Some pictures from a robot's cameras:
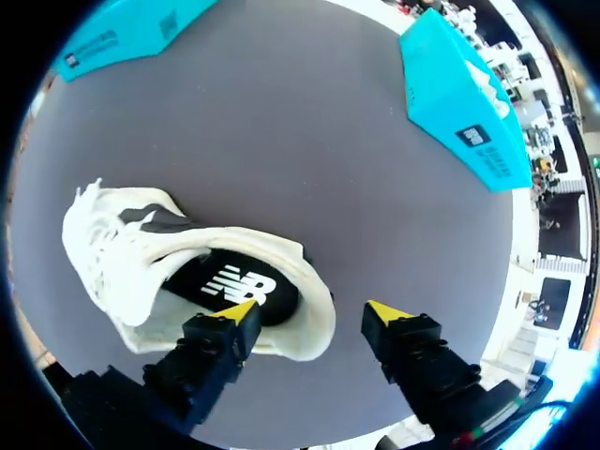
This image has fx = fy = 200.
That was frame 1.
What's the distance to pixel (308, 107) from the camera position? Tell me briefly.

Close to 8.1 inches.

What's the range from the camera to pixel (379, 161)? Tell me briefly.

Its depth is about 9.3 inches.

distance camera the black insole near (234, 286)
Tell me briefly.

The depth is 5.9 inches.

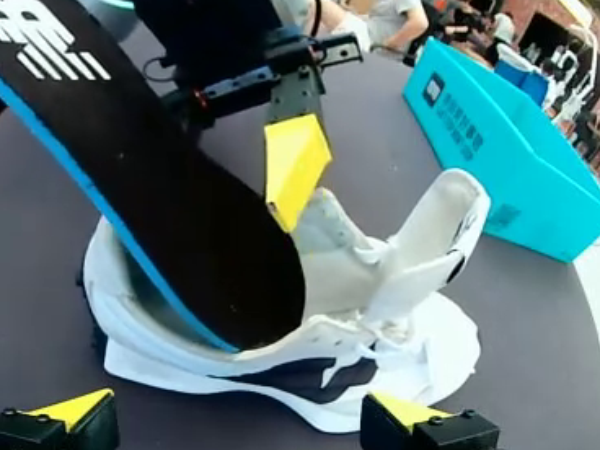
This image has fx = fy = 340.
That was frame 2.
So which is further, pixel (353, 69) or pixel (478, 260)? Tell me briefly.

Pixel (353, 69) is more distant.

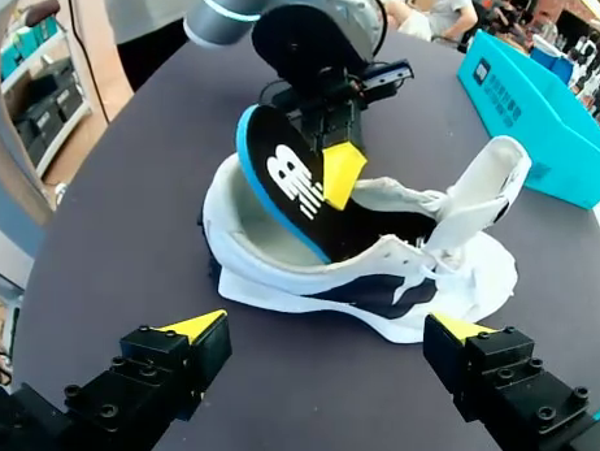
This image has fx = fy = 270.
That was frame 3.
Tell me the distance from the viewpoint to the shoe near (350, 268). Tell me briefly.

The depth is 6.0 inches.

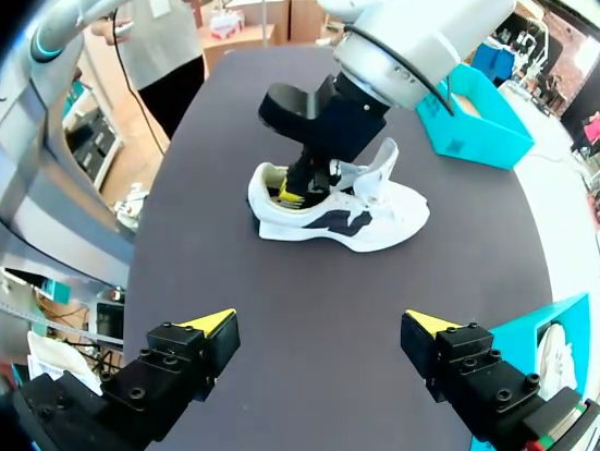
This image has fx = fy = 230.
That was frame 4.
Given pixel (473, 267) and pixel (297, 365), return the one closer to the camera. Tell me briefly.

That would be pixel (297, 365).

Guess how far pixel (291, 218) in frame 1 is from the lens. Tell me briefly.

8.0 inches from the camera.

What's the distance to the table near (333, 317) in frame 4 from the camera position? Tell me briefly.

12.5 inches from the camera.

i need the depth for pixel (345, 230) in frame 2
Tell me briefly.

Looks like 7.3 inches.

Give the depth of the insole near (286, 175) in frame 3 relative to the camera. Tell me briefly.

I'd say 5.5 inches.

